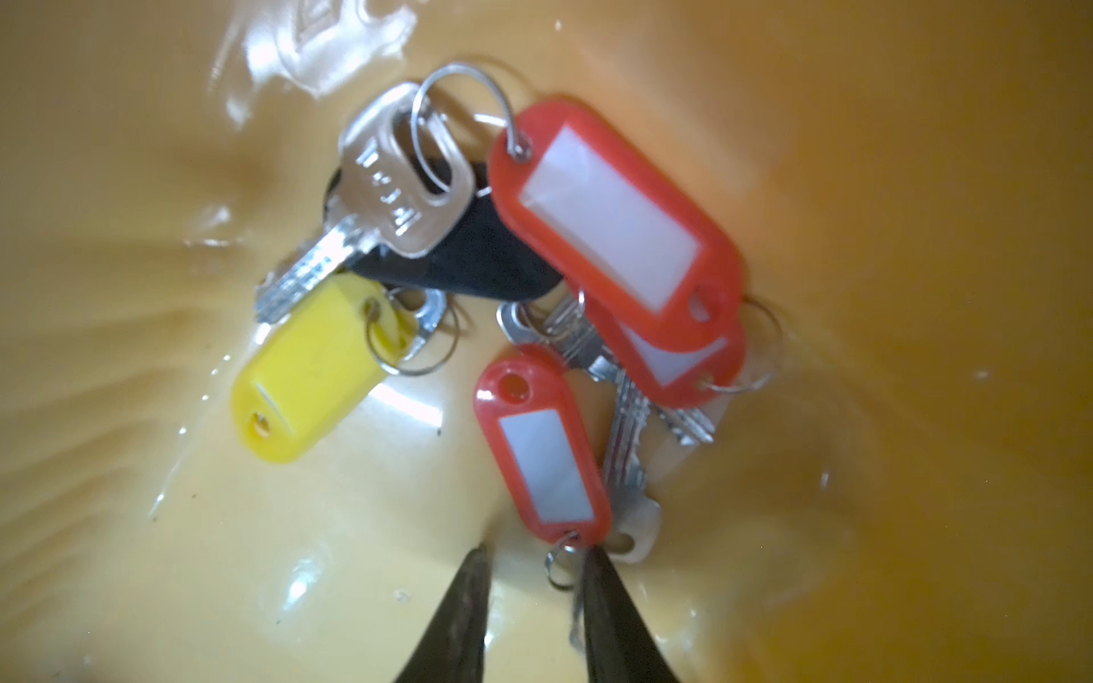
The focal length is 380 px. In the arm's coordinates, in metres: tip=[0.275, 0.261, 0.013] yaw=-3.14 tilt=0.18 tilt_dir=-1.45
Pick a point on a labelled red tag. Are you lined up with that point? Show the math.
Labelled red tag: at (666, 373)
Where the gripper would land: (537, 551)
Offset right in the image ≈ 0.025 m
Offset up in the image ≈ 0.049 m
Image right, in the arm's axes = (cos(yaw), sin(yaw)) = (cos(-3.14), sin(-3.14)) = (-1.000, -0.002)
Image up, in the arm's axes = (-sin(yaw), cos(yaw)) = (0.002, -1.000)
Move = offset right · image right + offset up · image up = 0.025 · (-1.000, -0.002) + 0.049 · (0.002, -1.000) = (-0.025, -0.049) m
Target = tip + move = (0.275, 0.261) + (-0.025, -0.049) = (0.250, 0.212) m
Distance to move = √((-0.025)² + (-0.049)²) = 0.055 m
Lined up (within 0.02 m)? 0.055 ≥ 0.02, so no
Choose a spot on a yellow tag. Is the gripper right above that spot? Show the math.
Yellow tag: at (313, 373)
Where the gripper would land: (537, 551)
Offset right in the image ≈ -0.048 m
Offset up in the image ≈ 0.046 m
Image right, in the arm's axes = (cos(yaw), sin(yaw)) = (cos(-3.14), sin(-3.14)) = (-1.000, -0.002)
Image up, in the arm's axes = (-sin(yaw), cos(yaw)) = (0.002, -1.000)
Move = offset right · image right + offset up · image up = -0.048 · (-1.000, -0.002) + 0.046 · (0.002, -1.000) = (0.048, -0.046) m
Target = tip + move = (0.275, 0.261) + (0.048, -0.046) = (0.323, 0.215) m
Distance to move = √(0.048² + (-0.046)²) = 0.066 m
Lined up (within 0.02 m)? 0.066 ≥ 0.02, so no
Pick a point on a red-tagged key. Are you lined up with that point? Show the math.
Red-tagged key: at (525, 406)
Where the gripper would land: (537, 551)
Offset right in the image ≈ -0.002 m
Offset up in the image ≈ 0.041 m
Image right, in the arm's axes = (cos(yaw), sin(yaw)) = (cos(-3.14), sin(-3.14)) = (-1.000, -0.002)
Image up, in the arm's axes = (-sin(yaw), cos(yaw)) = (0.002, -1.000)
Move = offset right · image right + offset up · image up = -0.002 · (-1.000, -0.002) + 0.041 · (0.002, -1.000) = (0.002, -0.041) m
Target = tip + move = (0.275, 0.261) + (0.002, -0.041) = (0.277, 0.220) m
Distance to move = √(0.002² + (-0.041)²) = 0.041 m
Lined up (within 0.02 m)? 0.041 ≥ 0.02, so no
